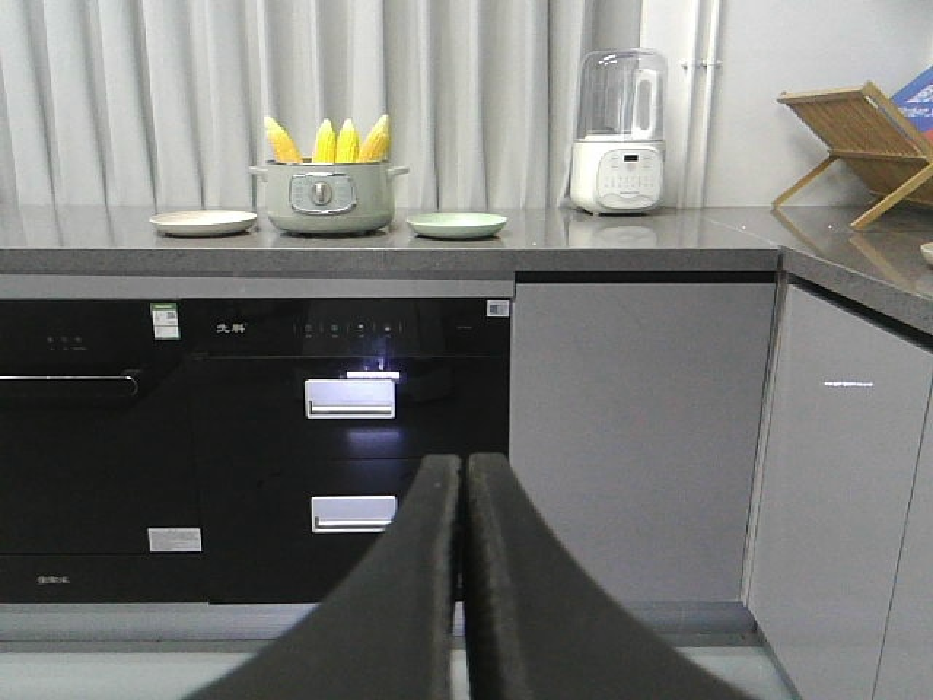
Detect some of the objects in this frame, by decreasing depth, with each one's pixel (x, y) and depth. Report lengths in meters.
1. white blender: [618, 146], 1.614 m
2. wooden dish rack: [862, 129], 1.494 m
3. yellow corn cob: [347, 137], 1.469 m
4. yellow corn cob: [325, 143], 1.469 m
5. white plate: [206, 222], 1.435 m
6. yellow corn cob: [285, 149], 1.387 m
7. yellow corn cob: [375, 148], 1.374 m
8. black oven: [98, 499], 1.373 m
9. black oven: [312, 422], 1.342 m
10. gray cabinet: [636, 407], 1.331 m
11. white plate: [433, 225], 1.318 m
12. gray cooking pot: [314, 199], 1.298 m
13. gray cabinet: [846, 419], 1.057 m

